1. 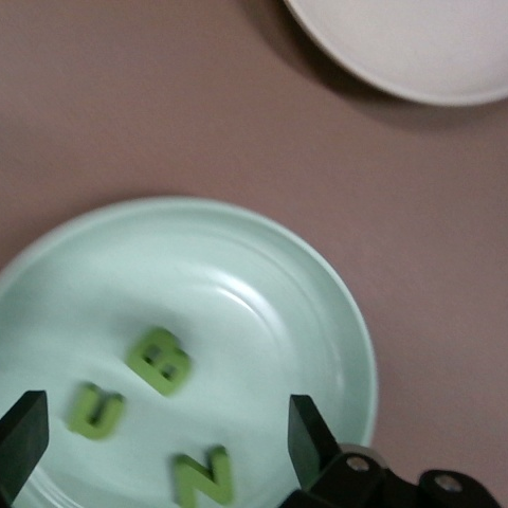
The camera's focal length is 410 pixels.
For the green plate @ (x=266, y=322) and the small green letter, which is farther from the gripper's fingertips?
green plate

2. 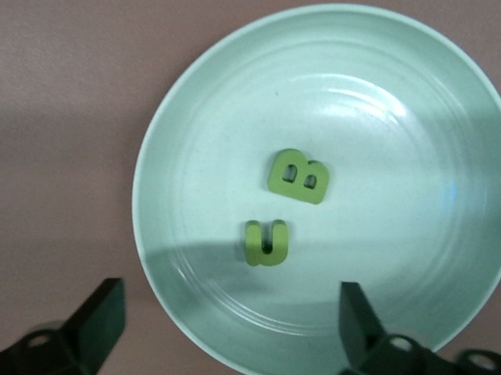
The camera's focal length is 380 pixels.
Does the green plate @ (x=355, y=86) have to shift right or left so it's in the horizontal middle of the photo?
left

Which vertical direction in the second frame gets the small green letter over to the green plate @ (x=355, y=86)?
up

